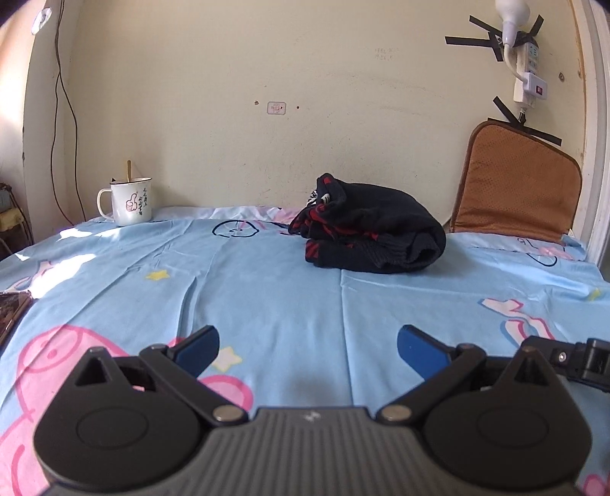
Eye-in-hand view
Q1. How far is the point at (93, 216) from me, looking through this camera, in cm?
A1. ~57.2 cm

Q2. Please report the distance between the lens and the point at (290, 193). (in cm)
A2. ~54.6 cm

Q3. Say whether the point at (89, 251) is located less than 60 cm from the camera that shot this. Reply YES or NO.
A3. YES

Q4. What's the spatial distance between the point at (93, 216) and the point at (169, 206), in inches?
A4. ~10.0 in

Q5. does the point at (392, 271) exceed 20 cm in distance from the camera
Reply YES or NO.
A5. YES

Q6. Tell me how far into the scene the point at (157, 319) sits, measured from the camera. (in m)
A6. ~0.223 m

